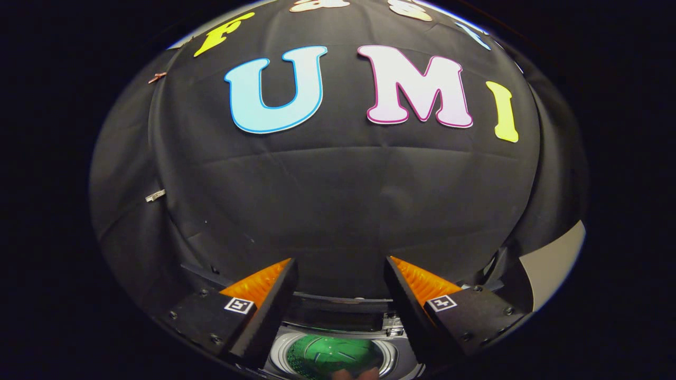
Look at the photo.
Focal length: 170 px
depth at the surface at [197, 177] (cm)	52.8
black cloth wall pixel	[338, 200]
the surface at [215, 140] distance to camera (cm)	45.6
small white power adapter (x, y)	Can't see any small white power adapter
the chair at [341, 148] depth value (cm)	Can't see any chair
